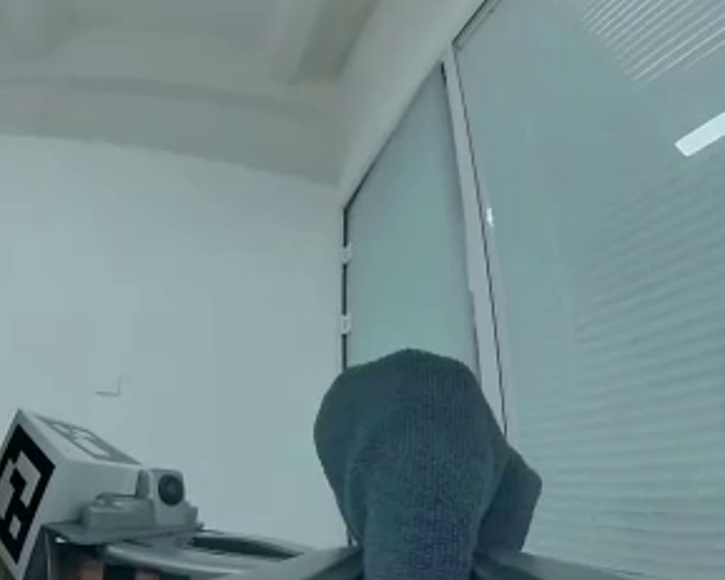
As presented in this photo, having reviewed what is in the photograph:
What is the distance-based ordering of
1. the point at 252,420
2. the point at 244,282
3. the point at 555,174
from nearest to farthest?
1. the point at 555,174
2. the point at 252,420
3. the point at 244,282

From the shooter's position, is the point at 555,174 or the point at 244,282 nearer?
the point at 555,174

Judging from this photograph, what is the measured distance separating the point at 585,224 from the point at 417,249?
1.834ft

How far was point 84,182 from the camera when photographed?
1482mm

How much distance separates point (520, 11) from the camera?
0.804 metres

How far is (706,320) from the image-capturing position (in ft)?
1.158

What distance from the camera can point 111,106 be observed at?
1.686 metres

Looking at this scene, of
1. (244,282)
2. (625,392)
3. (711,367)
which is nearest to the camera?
(711,367)

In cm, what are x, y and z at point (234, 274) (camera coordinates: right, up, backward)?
(-52.3, 6.8, -155.2)

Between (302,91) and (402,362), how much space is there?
2398mm

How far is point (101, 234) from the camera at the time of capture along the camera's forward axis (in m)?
1.425

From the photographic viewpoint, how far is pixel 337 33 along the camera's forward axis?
2152 millimetres

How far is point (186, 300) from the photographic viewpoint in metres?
1.444

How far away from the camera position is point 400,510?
81mm

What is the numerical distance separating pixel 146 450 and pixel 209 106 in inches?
64.37

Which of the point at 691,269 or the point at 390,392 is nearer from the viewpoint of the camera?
the point at 390,392

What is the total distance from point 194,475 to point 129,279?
774 millimetres

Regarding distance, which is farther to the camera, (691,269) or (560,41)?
(560,41)

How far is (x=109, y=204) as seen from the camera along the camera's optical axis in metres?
1.485

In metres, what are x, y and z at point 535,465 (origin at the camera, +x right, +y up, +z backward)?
(0.299, -0.303, -0.569)

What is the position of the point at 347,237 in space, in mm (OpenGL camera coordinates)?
(-70, 240, -1747)

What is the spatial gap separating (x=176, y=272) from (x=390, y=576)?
5.227 feet

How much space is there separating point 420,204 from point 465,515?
1.090 meters
